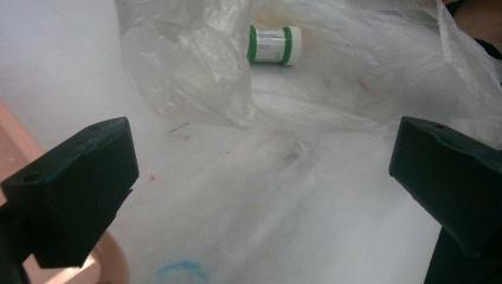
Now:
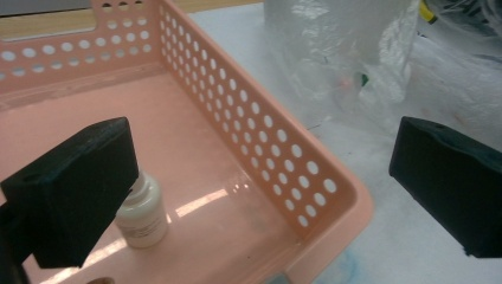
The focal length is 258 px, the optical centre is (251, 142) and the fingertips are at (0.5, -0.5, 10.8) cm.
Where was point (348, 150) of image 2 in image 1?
[226, 149]
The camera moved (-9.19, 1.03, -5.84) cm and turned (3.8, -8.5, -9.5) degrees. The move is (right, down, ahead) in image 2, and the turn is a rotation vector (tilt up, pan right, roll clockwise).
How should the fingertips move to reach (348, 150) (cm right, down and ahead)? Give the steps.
Match in image 1: (226, 149)
Lens distortion: small
Corrected for the turn = (226, 149) rotated by (-3.8, 8.5, 9.5) degrees = (262, 165)
Shift in x = 262 - 348 = -86 px
Pixels from centre = 262 - 251 = 11 px
Depth = (focal length * move right - pixels from centre * move ahead) / shift = (258 * (-9.19) - 11 * (-5.84)) / (-86) = (-2371.02 - (-64.24)) / (-86) = -2306.78 / (-86) = 26.8 cm
Right of the camera = (x - centre x) * depth / focal length = (348 - 251) * 26.8 / 258 = 10.1 cm
Down from the camera = (y - centre y) * depth / focal length = (150 - 142) * 26.8 / 258 = 0.8 cm
Offset = (right, down, depth) - fingertips = (10.1, 0.8, 26.8) - (0.5, -0.5, 10.8) = (9.6, 1.3, 16.0) cm
Is that point where the fingertips would close? no
